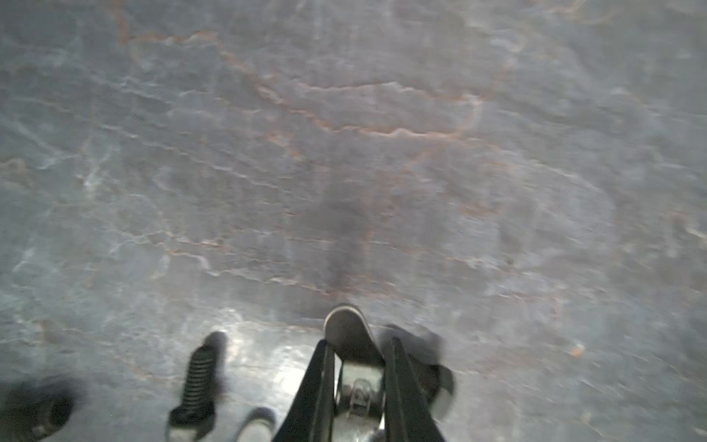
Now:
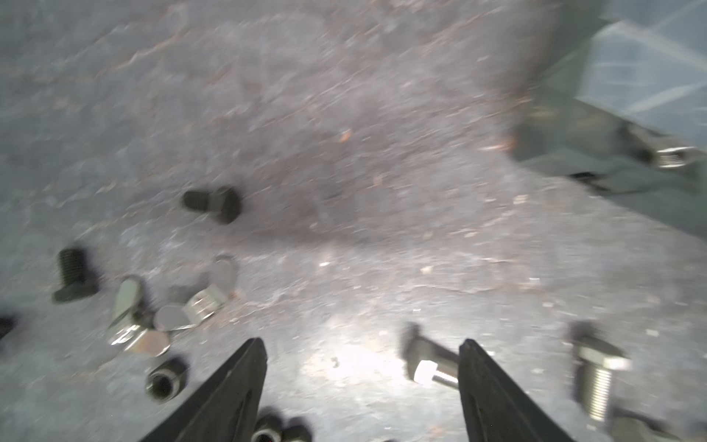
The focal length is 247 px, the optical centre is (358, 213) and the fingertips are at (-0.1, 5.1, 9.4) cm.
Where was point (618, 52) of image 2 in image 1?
out of view
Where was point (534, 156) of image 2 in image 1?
out of view
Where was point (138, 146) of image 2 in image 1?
[351, 247]
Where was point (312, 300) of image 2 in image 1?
out of view
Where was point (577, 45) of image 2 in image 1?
out of view
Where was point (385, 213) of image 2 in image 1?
out of view
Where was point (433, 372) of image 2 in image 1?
out of view
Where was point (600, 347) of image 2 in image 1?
out of view
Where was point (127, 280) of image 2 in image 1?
[260, 422]
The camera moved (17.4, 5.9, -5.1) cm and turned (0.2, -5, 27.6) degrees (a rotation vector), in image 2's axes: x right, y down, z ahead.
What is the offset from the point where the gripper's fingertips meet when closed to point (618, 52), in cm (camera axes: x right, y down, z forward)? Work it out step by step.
Match in image 1: out of view, so can't triangulate
Estimated depth: about 14.4 cm
Right of the camera: about 15.2 cm
Down from the camera: about -8.8 cm
From the fingertips = (right, down, depth) - fingertips = (15.2, -8.8, 14.4) - (-0.1, 5.1, 9.4) = (15.3, -13.9, 5.0) cm
Between the fingers? no
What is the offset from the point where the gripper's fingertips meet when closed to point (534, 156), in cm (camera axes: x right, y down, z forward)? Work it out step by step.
Match in image 1: out of view, so can't triangulate
Estimated depth: about 17.0 cm
Right of the camera: about 12.1 cm
Down from the camera: about -3.7 cm
From the fingertips = (right, down, depth) - fingertips = (12.1, -3.7, 17.0) - (-0.1, 5.1, 9.4) = (12.2, -8.8, 7.6) cm
Between the fingers? no
